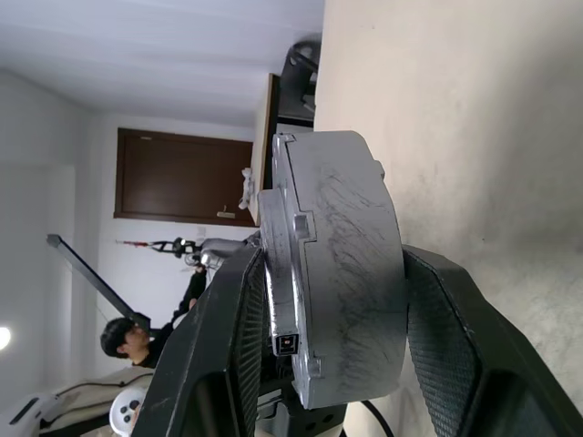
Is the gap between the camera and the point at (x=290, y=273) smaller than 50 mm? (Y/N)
N
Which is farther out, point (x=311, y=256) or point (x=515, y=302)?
Point (x=515, y=302)
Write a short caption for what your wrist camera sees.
Two black gripper fingers are positioned around a scuffed grey object in a white-walled room.
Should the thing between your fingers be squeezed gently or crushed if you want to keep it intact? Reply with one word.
Gently
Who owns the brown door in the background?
I can't tell who owns the door from this image.
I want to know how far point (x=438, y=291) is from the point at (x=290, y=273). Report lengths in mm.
39 mm
